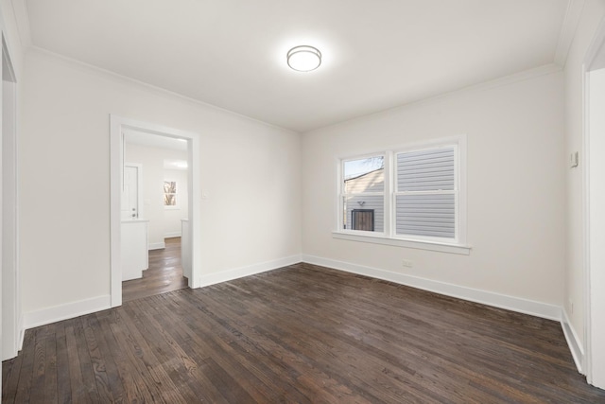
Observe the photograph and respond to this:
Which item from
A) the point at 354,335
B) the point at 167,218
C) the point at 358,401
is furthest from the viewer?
the point at 167,218

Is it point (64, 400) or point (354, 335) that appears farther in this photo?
point (354, 335)

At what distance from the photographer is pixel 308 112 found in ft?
14.5

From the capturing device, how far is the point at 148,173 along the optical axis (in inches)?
295

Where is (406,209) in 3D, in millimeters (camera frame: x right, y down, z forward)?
(1627, 118, 4234)

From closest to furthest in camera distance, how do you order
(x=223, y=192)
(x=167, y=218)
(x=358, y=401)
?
(x=358, y=401), (x=223, y=192), (x=167, y=218)

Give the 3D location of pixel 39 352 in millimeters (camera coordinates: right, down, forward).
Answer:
(-2217, 1266, 2289)

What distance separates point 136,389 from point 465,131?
14.0 ft

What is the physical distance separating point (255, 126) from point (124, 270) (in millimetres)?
3233

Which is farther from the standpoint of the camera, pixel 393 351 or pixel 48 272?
pixel 48 272

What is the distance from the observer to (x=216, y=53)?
107 inches

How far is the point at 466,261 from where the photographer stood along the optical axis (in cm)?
351

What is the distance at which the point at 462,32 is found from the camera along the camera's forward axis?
7.86ft

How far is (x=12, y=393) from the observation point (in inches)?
71.4

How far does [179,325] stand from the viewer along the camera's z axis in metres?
2.79

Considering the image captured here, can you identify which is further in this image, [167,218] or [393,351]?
[167,218]

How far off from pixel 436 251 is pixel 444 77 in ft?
7.33

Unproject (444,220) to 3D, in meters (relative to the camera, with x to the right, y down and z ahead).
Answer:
(2.01, 0.27, 3.83)

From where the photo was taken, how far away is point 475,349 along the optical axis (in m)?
2.34

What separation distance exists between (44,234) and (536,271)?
5.28 metres

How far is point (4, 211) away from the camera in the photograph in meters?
2.16

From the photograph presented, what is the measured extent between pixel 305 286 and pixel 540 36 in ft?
12.5

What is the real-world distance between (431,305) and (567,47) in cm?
294
